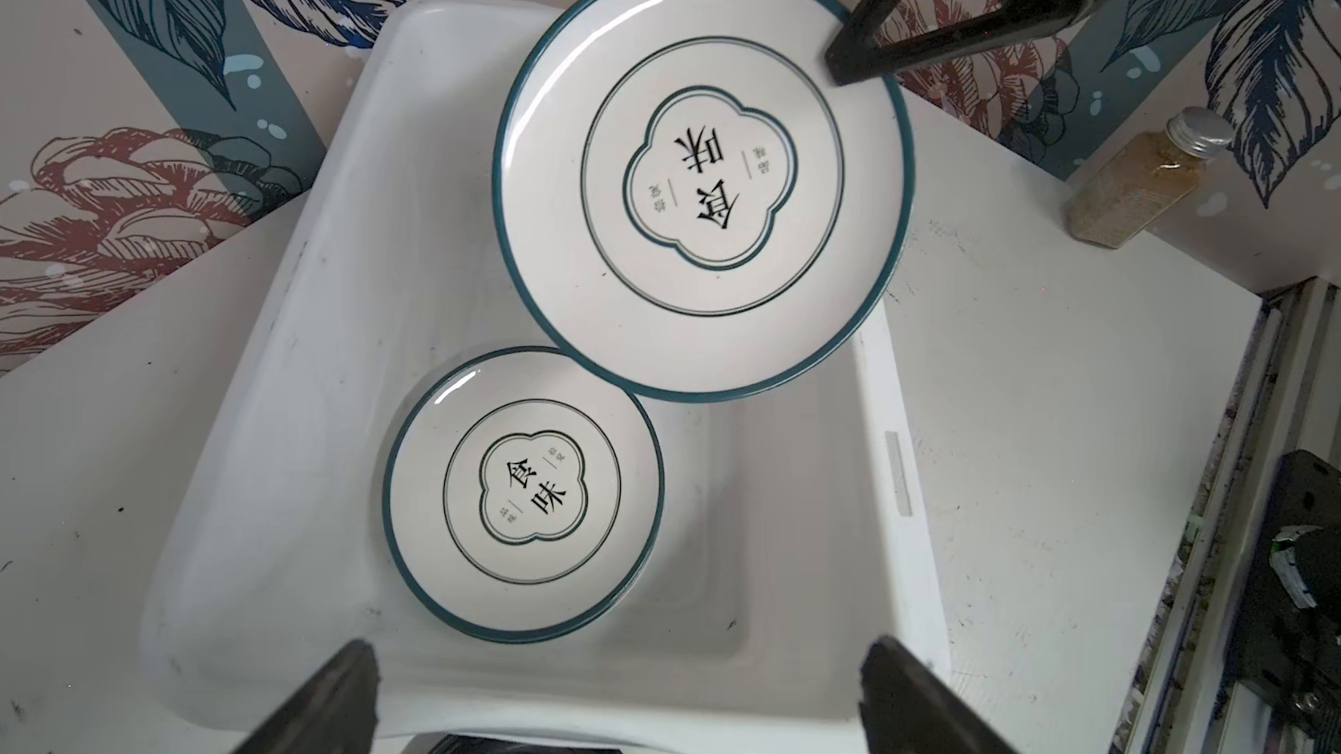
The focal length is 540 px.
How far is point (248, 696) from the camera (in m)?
0.195
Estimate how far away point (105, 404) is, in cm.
39.1
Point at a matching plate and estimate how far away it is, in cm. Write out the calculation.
Location: (704, 182)
Opposite edges: (578, 3), (823, 357)
Apparent size = sqrt((823 - 578)**2 + (357 - 3)**2) = 431 px
Actual size ~ 17.8 cm
Distance from the camera = focal length * actual size / apparent size = 540 * 17.8 / 431 = 22.3 cm
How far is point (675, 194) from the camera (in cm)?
24.5
